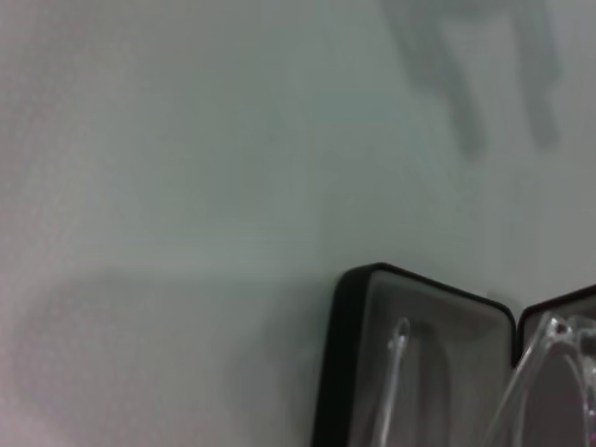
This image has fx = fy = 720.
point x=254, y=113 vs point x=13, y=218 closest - Point x=13, y=218
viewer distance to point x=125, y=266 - 18.2 centimetres
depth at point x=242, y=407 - 19.3 centimetres
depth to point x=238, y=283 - 19.7 centimetres
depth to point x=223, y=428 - 18.9 centimetres
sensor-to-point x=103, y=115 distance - 18.4 centimetres
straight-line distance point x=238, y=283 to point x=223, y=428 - 3.8 centimetres
